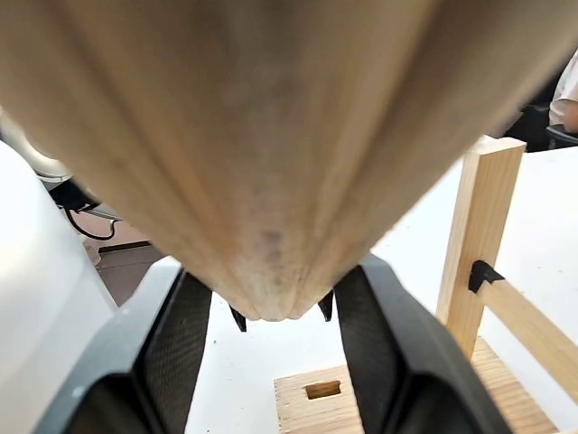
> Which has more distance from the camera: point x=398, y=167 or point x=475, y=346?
point x=475, y=346
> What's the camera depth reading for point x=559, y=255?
~39.6 cm
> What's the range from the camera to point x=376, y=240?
~6.6 cm
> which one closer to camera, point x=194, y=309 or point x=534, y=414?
point x=194, y=309
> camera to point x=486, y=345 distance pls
~29.2 cm
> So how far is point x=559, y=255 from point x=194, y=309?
~53.5 cm
